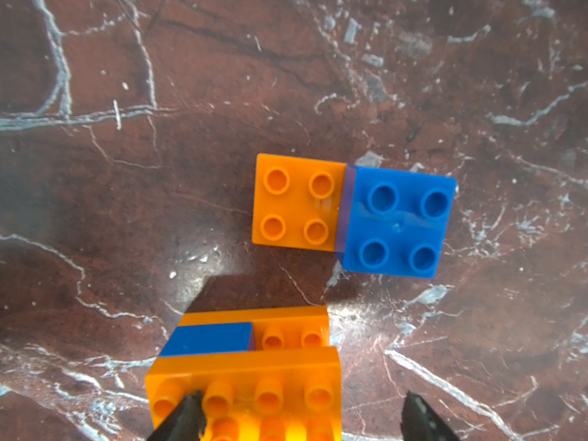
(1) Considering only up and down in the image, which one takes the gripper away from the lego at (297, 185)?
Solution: Down.
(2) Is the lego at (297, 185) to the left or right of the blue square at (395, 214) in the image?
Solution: Left.
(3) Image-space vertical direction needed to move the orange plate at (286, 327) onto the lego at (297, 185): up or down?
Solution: Up.
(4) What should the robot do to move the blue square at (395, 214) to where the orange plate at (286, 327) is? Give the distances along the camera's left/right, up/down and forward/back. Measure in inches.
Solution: 1.4 inches to the left, then 1.6 inches down, then 1.1 inches forward.
